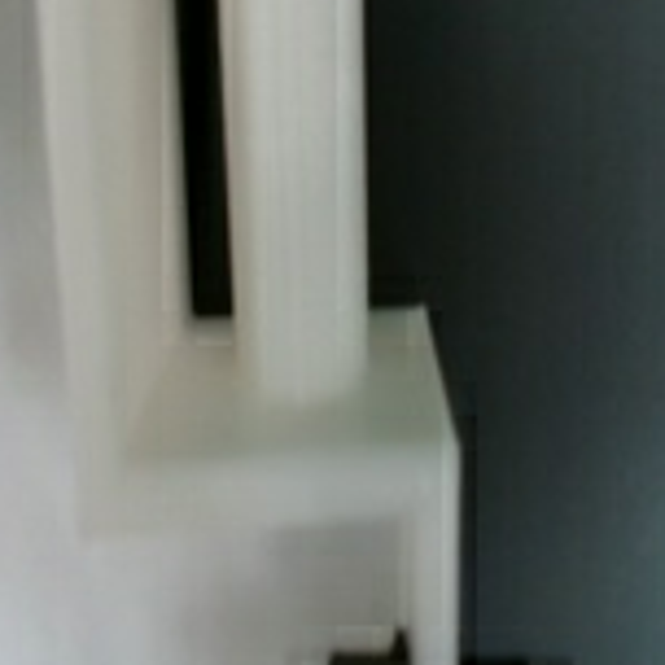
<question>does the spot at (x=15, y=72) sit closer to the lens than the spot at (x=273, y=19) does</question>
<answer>No.</answer>
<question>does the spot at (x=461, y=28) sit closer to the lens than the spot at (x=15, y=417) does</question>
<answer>Yes.</answer>
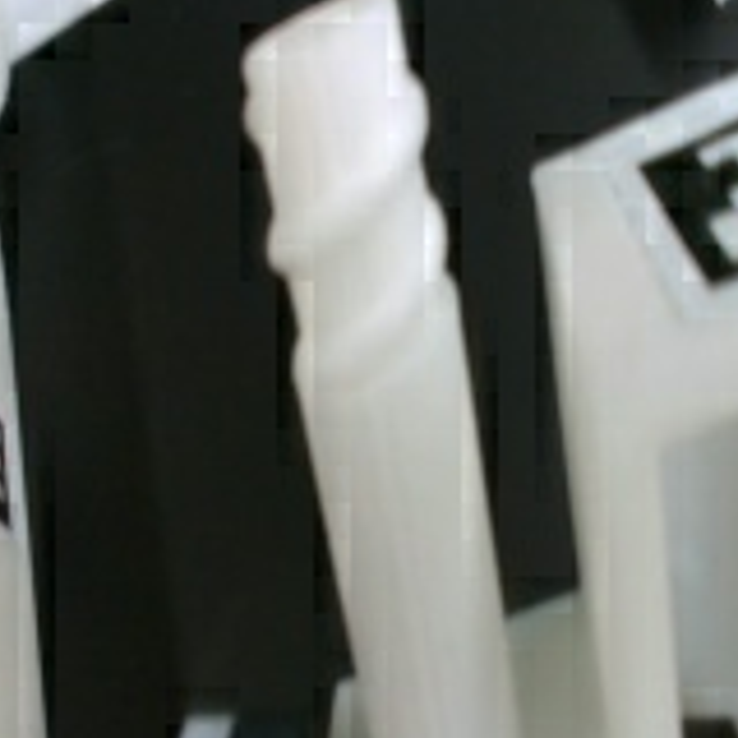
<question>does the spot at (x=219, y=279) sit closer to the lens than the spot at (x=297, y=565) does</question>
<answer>No.</answer>
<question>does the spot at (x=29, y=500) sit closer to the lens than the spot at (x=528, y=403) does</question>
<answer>No.</answer>
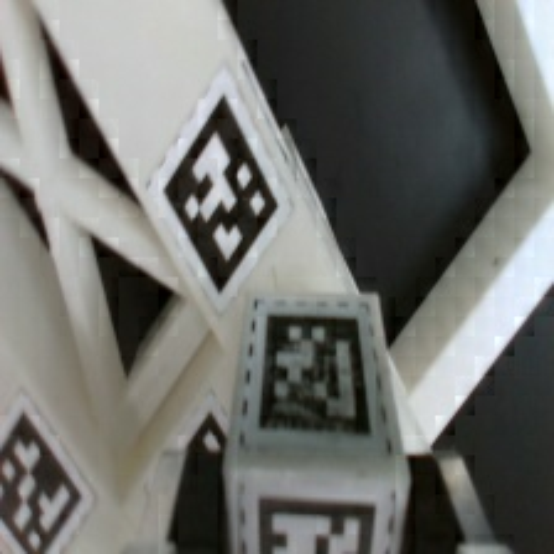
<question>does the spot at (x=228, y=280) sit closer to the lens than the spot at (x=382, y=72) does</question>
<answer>Yes.</answer>
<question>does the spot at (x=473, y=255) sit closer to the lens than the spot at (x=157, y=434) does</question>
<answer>No.</answer>
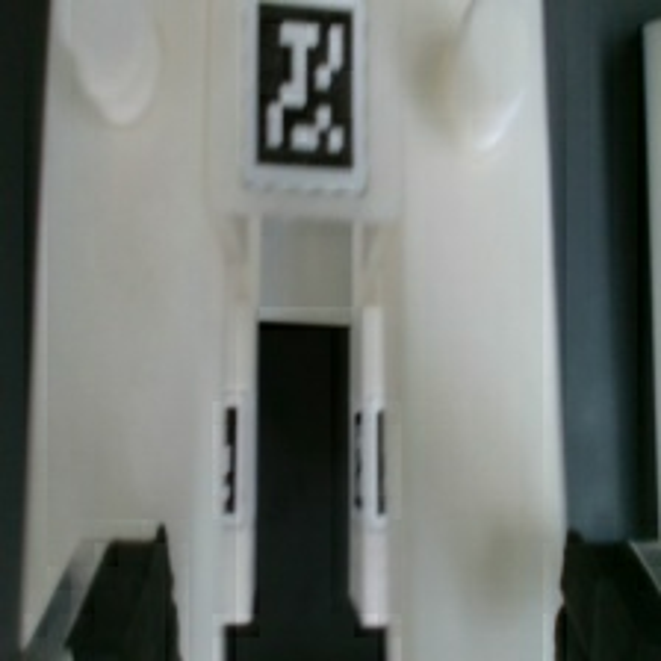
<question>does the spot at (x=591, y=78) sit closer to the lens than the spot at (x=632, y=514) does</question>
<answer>Yes.</answer>
